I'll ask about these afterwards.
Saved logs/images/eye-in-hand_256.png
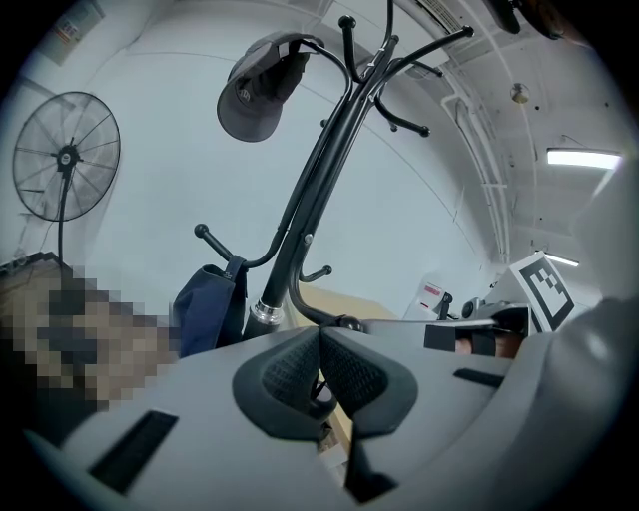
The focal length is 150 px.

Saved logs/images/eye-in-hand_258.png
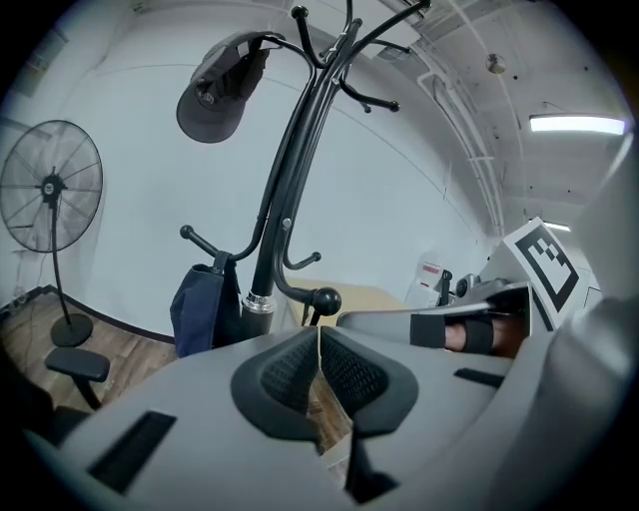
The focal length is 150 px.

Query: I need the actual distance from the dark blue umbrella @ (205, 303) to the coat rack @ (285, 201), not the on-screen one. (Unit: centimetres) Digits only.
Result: 18.2
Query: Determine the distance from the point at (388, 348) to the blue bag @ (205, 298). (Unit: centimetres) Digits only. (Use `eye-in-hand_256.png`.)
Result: 22.4
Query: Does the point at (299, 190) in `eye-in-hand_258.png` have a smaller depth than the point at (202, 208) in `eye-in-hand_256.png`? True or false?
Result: true
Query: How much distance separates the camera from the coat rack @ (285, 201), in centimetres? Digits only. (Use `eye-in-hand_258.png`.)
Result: 19.0
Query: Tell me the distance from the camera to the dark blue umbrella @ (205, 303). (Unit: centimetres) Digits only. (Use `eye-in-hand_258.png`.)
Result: 17.8
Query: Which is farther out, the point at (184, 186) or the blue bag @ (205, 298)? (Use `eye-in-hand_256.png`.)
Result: point at (184, 186)
